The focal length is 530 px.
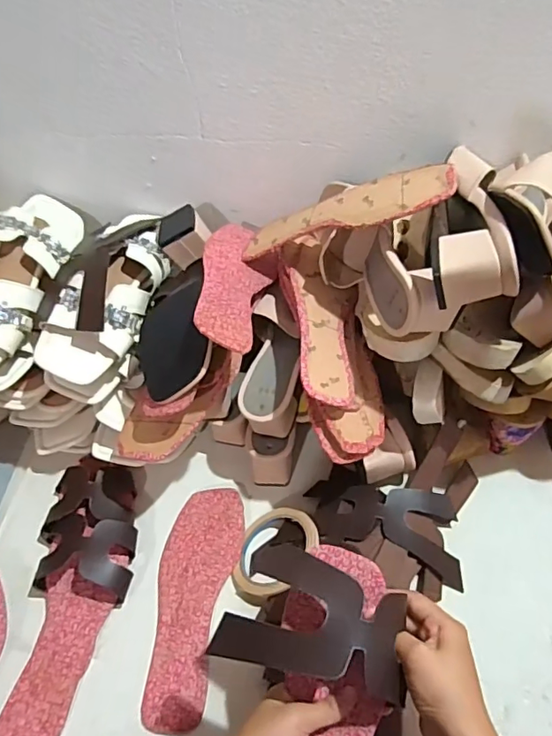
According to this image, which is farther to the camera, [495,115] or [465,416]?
[465,416]

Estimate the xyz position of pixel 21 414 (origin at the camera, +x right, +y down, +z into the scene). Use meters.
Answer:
(-0.288, 0.055, 0.622)

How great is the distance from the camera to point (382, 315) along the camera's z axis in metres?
0.51

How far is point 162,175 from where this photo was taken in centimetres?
65.0

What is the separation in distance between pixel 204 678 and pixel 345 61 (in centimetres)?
61.7

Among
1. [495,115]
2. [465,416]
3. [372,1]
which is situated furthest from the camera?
[465,416]

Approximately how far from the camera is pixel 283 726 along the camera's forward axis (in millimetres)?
354

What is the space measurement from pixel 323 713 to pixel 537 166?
468mm

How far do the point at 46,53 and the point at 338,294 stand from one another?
37.9 cm

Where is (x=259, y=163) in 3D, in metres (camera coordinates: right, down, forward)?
(-0.017, -0.233, 0.627)

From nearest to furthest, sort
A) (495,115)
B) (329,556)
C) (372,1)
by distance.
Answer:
1. (329,556)
2. (372,1)
3. (495,115)

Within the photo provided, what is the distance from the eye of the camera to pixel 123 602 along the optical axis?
0.55m

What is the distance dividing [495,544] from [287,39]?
562 millimetres

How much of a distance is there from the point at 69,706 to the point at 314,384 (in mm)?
380

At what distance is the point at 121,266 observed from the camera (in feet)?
2.04

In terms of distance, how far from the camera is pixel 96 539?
56.1cm

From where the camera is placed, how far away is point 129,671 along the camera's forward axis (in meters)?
0.51

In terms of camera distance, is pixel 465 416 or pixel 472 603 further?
pixel 465 416

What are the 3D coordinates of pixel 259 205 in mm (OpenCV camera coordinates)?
(-19, -197, 668)

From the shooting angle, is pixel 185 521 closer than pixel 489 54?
No

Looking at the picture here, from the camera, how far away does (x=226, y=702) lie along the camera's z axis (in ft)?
1.61

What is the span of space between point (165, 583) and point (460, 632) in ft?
1.05

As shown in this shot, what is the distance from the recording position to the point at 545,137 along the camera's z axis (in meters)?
0.57
